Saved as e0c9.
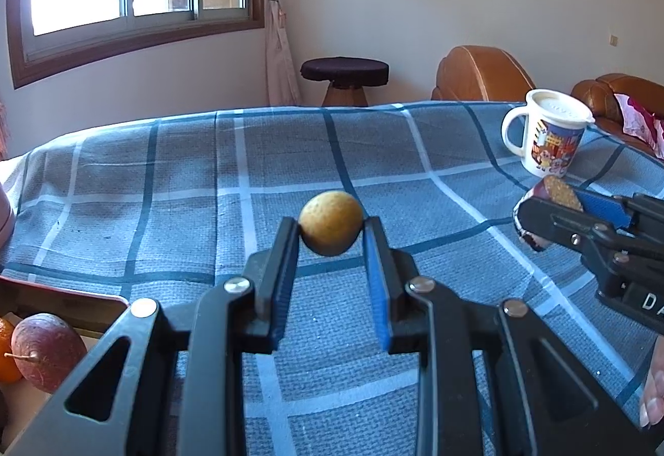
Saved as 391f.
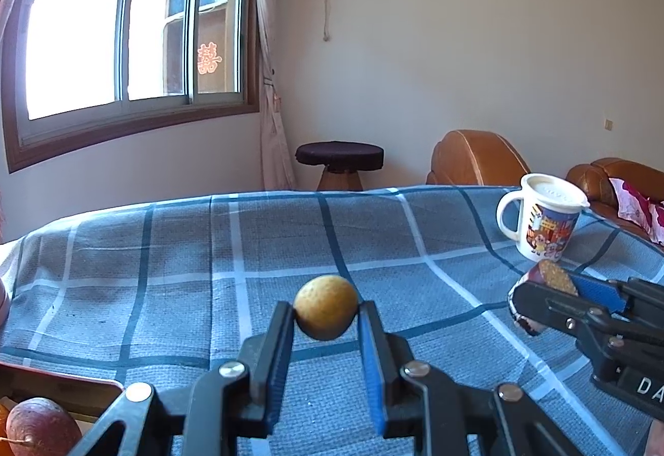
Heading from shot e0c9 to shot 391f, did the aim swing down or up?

Up.

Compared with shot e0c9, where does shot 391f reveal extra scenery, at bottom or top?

Top.

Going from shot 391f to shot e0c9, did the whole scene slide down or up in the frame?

Up.

